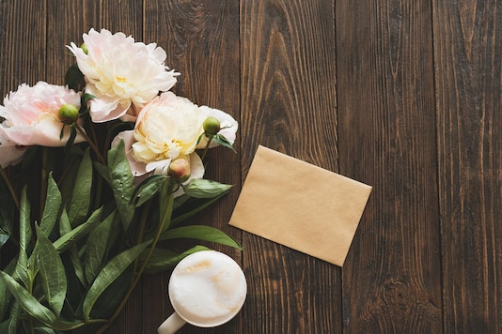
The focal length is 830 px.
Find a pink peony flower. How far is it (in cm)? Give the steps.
Location: (121, 73)
Edges: (68, 47), (166, 90)
Apparent size = √((166 - 68)² + (90 - 47)²) = 107 px
Physical size ≈ 12.9 cm
Depth = focal length × physical size / apparent size = 830 × 12.9 / 107 = 100.1 cm
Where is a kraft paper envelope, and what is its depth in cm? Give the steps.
Location: (301, 205)
Edges: (244, 185), (355, 226)
Apparent size = √((355 - 244)² + (226 - 185)²) = 118 px
Physical size ≈ 15.3 cm
Depth = focal length × physical size / apparent size = 830 × 15.3 / 118 = 107.6 cm
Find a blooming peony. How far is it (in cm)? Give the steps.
Location: (170, 135)
Edges: (113, 146), (229, 115)
Apparent size = √((229 - 113)² + (146 - 115)²) = 120 px
Physical size ≈ 14.5 cm
Depth = focal length × physical size / apparent size = 830 × 14.5 / 120 = 100.3 cm
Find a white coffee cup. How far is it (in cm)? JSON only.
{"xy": [204, 292], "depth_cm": 99.6}
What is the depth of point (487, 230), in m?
1.086
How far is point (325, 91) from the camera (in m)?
1.092
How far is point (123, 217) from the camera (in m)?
1.014
